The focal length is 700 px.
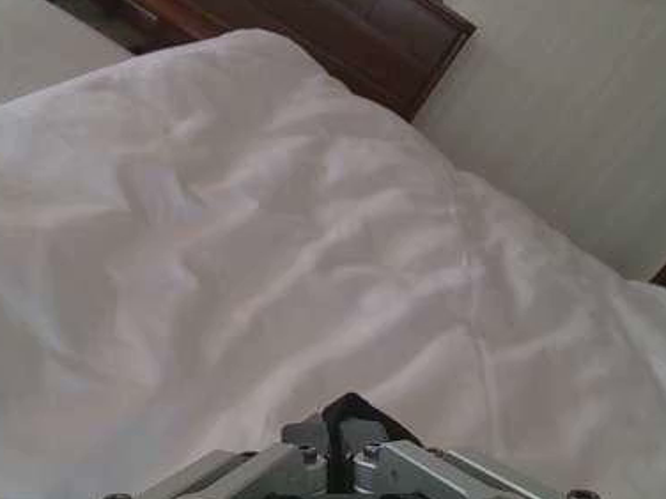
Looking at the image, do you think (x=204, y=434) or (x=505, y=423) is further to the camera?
(x=505, y=423)

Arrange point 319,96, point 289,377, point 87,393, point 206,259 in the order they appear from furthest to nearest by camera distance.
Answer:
point 319,96
point 206,259
point 289,377
point 87,393

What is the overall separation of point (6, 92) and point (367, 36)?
2103 mm

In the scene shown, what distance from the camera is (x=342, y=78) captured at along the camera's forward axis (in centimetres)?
297.1

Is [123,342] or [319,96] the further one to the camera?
[319,96]

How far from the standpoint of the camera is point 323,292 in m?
0.604

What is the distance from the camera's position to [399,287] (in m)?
0.703

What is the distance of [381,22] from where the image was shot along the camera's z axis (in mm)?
2886

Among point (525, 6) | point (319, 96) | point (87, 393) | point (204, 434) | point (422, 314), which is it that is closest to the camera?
point (87, 393)

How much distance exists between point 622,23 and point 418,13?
1055mm

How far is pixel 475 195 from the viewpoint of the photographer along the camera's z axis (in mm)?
1363

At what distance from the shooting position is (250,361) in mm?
465

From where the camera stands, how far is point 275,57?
1279 mm

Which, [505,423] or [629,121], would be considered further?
[629,121]

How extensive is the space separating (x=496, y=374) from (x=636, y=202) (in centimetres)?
322.9

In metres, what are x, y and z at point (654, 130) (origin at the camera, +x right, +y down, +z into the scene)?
(1.528, -0.567, 3.438)

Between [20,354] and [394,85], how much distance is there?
2.770 metres

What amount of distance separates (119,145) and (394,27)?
2517 millimetres

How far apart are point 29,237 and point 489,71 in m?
3.256

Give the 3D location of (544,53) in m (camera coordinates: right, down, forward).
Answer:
(0.982, -0.910, 3.347)

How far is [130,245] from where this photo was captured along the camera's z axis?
0.469m

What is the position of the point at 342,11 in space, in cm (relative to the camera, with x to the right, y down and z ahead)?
(3.6, -96.6, 287.8)

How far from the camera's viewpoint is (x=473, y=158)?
3.540 meters
